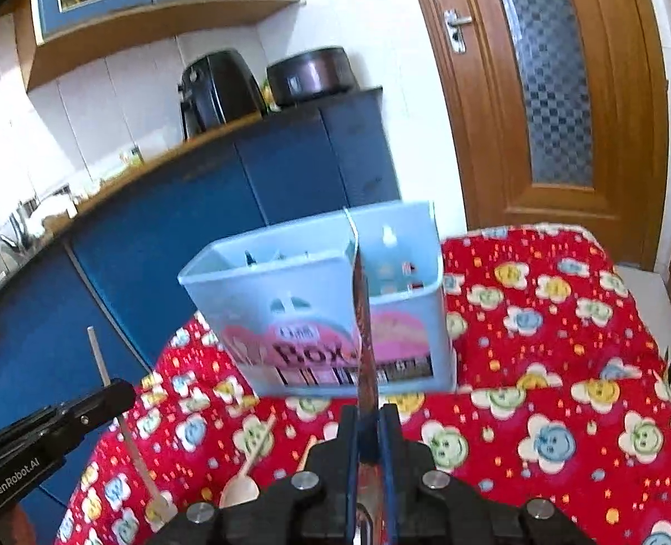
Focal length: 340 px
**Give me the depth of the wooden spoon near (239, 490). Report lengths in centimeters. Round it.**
20

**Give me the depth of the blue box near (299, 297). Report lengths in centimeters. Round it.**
22

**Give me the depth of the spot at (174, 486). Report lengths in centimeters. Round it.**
23

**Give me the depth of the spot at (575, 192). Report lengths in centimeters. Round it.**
106

